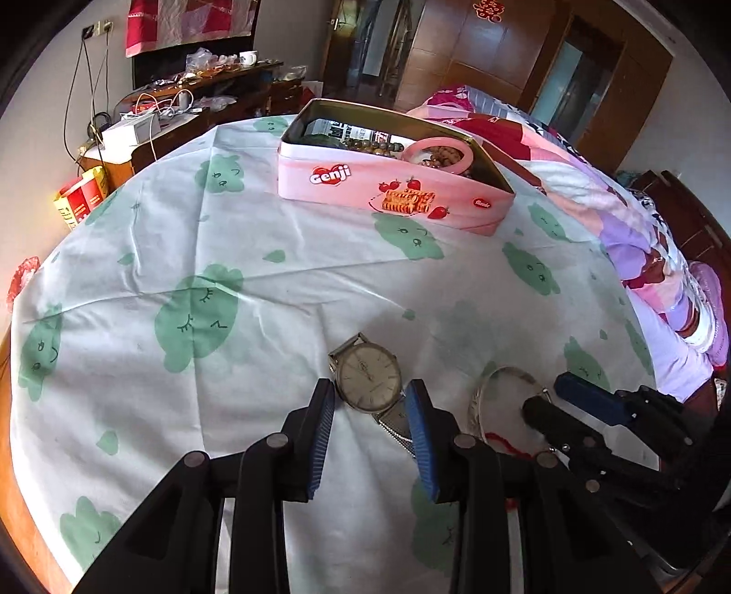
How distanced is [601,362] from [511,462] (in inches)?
7.32

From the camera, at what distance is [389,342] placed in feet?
0.48

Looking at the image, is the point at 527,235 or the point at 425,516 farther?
the point at 527,235

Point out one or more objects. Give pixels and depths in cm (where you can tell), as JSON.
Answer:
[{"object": "pink tin", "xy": [393, 192], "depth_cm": 20.0}, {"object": "silver watch", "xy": [368, 382], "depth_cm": 12.3}, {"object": "patchwork quilt", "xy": [639, 220]}, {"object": "cluttered sideboard", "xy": [192, 92]}, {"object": "pink bangle", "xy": [439, 156]}, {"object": "green-patterned tablecloth", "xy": [256, 283], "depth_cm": 14.9}]

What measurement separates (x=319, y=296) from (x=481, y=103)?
1.33m

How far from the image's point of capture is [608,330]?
0.20 m

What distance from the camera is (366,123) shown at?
27.7 centimetres

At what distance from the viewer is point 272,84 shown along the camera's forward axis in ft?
3.80

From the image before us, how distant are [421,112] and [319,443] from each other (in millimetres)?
1083

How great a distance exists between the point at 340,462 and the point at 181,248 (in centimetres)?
15.6

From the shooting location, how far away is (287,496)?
64mm

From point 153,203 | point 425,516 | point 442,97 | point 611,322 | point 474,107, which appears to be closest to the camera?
point 425,516

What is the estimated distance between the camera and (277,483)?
6.2cm

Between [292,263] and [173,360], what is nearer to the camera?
[173,360]

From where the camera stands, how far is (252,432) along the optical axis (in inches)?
4.19

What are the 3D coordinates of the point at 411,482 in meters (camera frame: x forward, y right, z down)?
(0.108, 0.019, 0.075)

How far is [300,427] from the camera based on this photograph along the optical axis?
0.280 ft

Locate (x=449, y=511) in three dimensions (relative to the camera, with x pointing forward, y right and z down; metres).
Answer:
(0.102, 0.037, 0.090)
